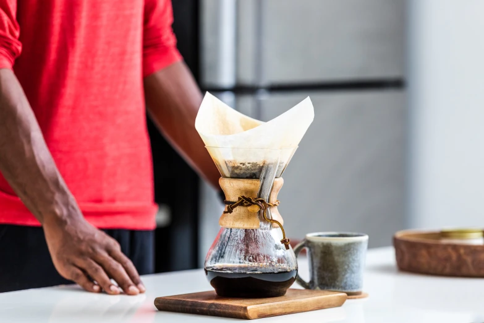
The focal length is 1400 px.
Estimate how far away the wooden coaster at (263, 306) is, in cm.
191.1
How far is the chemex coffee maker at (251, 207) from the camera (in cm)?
191.9
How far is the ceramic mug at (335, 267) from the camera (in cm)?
208.5
